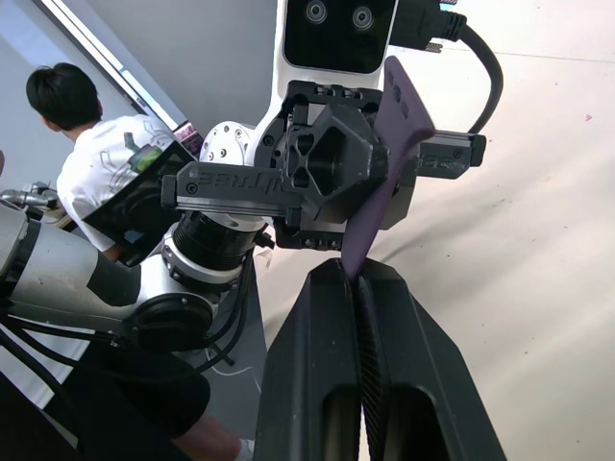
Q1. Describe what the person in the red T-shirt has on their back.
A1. The person's T-shirt is white, not red, and it has a printed design on the back.

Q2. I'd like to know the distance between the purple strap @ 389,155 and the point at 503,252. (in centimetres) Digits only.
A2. 21.7

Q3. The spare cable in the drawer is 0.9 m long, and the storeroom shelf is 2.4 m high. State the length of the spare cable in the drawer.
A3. 0.9 m

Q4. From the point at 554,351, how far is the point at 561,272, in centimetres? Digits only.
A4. 5.1

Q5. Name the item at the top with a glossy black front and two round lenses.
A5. It looks like a camera mounted on the robot arm.

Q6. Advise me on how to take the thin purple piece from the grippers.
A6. Hold it lightly, open the jaws, then lift.

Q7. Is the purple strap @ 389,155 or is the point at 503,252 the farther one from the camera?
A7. point at 503,252

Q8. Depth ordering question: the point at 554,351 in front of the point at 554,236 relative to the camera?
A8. Yes.

